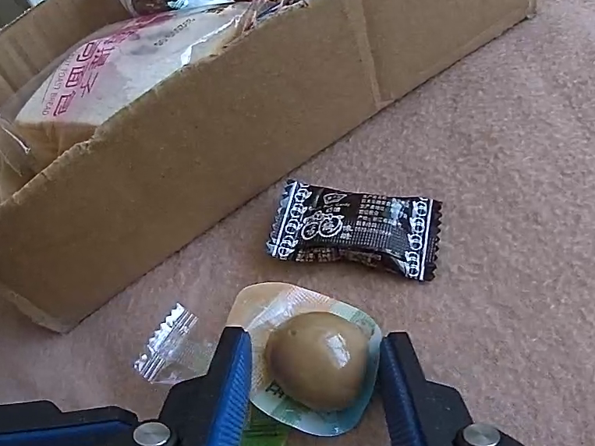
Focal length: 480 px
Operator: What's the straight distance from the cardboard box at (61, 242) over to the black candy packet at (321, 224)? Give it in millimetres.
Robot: Looks like 80 millimetres.
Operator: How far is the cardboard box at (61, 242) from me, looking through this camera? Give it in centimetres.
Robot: Somewhere near 13.1 centimetres.
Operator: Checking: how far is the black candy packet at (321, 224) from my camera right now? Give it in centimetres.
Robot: About 14.6 centimetres from the camera.
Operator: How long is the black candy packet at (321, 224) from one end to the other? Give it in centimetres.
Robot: Probably 5.1 centimetres.
